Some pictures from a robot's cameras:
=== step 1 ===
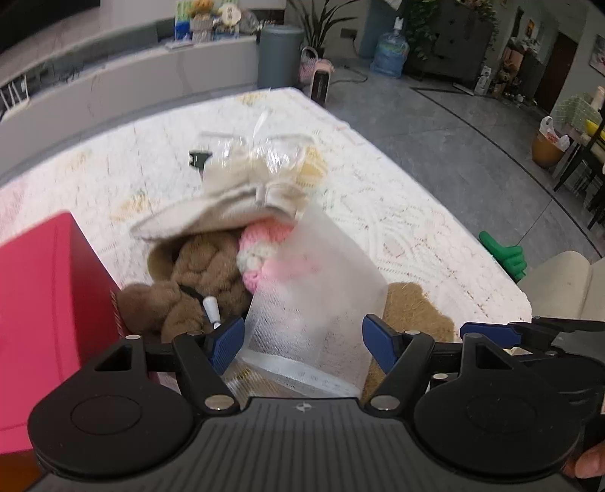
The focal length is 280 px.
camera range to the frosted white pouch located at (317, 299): 16.8 cm
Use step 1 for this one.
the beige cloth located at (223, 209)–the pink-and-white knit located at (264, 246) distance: 3.5 cm
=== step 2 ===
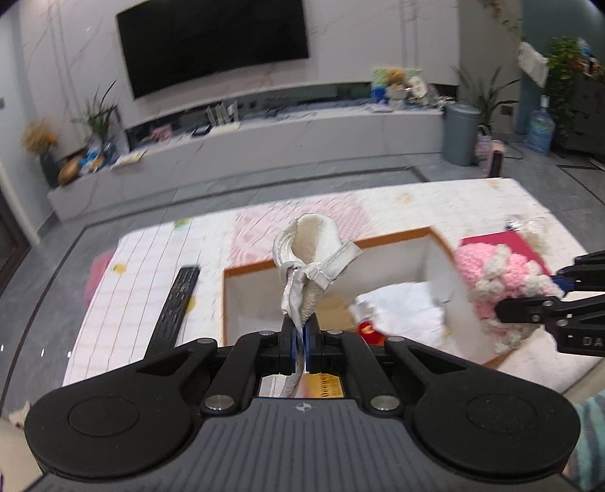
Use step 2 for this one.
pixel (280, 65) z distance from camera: 151.2 cm
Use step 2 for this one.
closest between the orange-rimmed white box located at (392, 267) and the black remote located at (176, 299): the orange-rimmed white box
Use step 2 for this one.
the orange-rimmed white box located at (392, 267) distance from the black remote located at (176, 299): 34.7 cm
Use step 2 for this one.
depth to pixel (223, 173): 171.9 cm
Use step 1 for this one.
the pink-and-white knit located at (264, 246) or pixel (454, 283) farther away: pixel (454, 283)
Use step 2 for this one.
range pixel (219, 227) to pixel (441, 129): 171.8 cm
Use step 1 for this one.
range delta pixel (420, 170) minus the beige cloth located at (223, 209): 90.9 cm
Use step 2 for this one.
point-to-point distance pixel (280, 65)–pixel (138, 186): 124.9 cm
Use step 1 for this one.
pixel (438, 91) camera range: 195.1 cm
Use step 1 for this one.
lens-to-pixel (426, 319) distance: 19.1 cm
